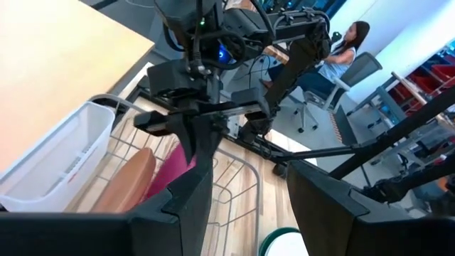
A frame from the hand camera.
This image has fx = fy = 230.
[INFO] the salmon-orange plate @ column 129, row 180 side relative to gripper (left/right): left
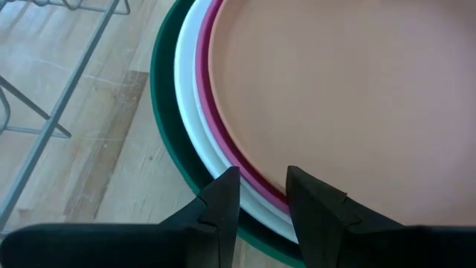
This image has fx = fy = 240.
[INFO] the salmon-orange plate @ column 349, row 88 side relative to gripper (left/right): right
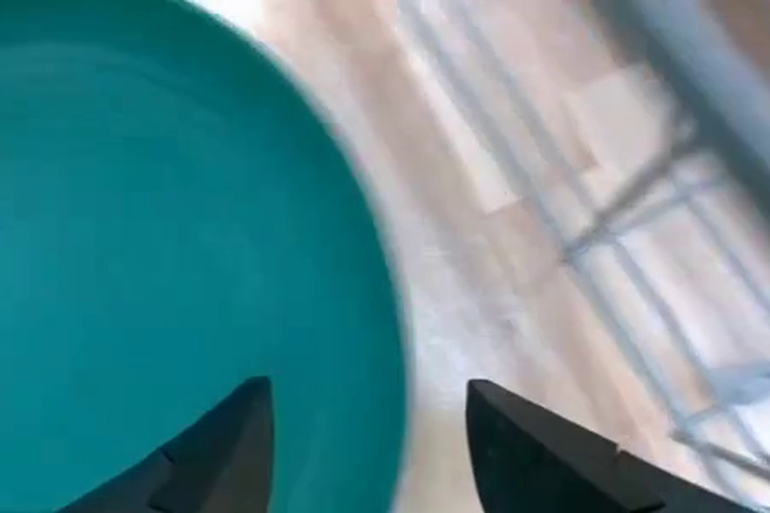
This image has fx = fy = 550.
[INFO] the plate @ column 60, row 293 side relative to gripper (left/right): left
